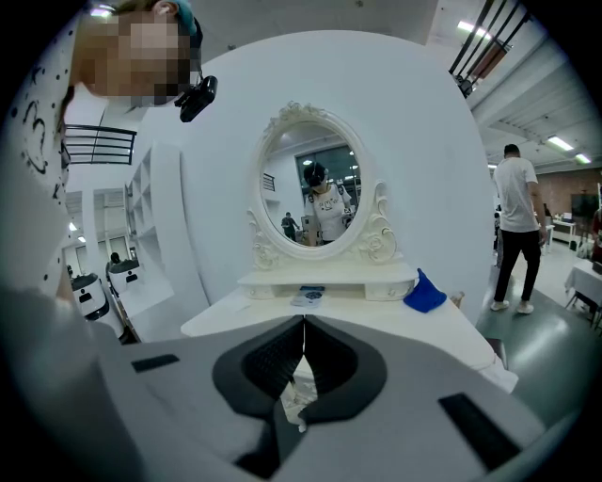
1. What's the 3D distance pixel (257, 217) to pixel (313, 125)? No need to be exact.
495 millimetres
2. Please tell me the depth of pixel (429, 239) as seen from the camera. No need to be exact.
463 millimetres
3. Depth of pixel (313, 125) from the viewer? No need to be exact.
514 millimetres
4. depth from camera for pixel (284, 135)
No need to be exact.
561 millimetres
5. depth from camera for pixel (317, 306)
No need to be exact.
503 millimetres
